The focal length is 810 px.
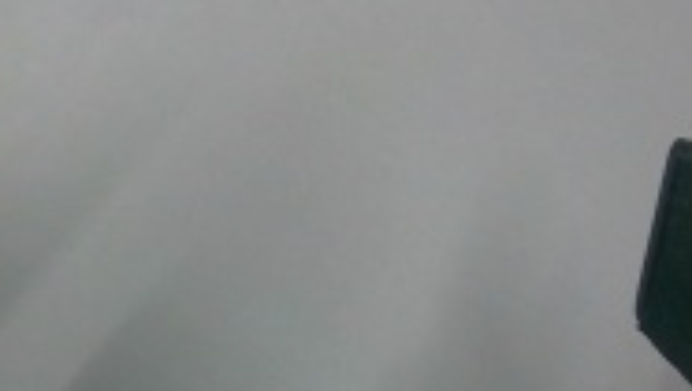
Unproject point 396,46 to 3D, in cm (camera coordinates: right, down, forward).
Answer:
(0.9, -2.9, 16.3)

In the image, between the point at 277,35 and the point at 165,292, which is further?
the point at 277,35

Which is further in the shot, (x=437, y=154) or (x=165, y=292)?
(x=437, y=154)

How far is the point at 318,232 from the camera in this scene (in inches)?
5.36

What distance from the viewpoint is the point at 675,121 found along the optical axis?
165mm

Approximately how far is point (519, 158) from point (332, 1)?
0.050 meters

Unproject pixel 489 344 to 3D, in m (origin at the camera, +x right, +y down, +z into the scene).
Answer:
(0.022, 0.023, 0.130)

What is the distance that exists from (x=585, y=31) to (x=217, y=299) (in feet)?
0.324

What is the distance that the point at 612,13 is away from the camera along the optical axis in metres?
0.179

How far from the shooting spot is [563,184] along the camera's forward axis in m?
0.151

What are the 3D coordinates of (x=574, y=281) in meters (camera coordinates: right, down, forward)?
(0.037, 0.014, 0.140)

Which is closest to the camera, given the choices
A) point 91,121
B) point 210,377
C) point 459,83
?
point 210,377

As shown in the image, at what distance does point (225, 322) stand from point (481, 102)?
0.068 meters

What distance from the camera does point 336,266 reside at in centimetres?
13.3

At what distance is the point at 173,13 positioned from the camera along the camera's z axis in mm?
158

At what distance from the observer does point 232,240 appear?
0.132m

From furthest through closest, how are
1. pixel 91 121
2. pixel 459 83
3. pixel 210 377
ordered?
1. pixel 459 83
2. pixel 91 121
3. pixel 210 377

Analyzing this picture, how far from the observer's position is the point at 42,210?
12.9 centimetres

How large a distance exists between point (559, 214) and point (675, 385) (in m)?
0.033

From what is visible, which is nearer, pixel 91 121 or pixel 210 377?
pixel 210 377

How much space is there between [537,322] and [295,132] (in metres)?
0.052

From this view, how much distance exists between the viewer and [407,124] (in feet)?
0.501
